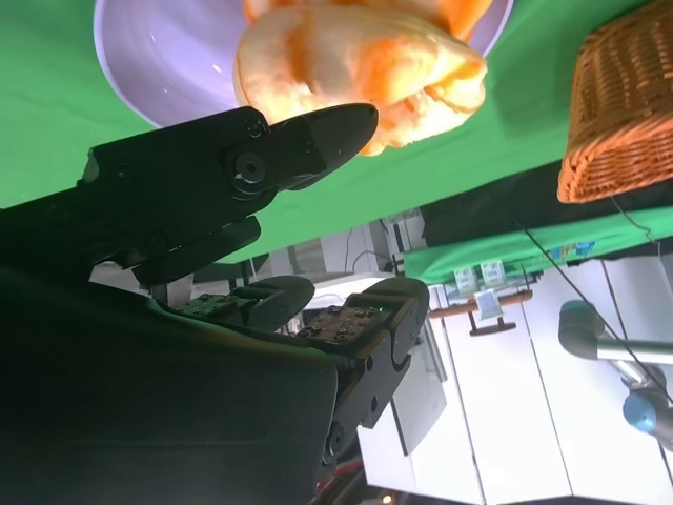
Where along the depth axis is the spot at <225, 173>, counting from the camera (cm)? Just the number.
8.1
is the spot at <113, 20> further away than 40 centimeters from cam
No
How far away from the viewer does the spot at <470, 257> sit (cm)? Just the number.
84.2
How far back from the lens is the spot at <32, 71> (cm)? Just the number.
19.9
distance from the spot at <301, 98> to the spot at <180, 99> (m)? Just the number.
0.129
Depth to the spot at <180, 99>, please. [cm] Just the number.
23.5
